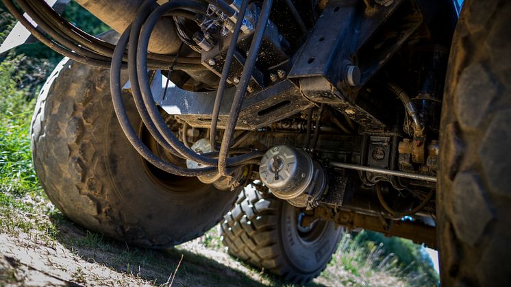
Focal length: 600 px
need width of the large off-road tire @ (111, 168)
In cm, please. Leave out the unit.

50

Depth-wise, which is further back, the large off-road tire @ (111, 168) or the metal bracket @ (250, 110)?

large off-road tire

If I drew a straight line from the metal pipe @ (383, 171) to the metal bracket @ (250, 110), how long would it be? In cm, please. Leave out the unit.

54

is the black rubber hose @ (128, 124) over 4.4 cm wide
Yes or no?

no

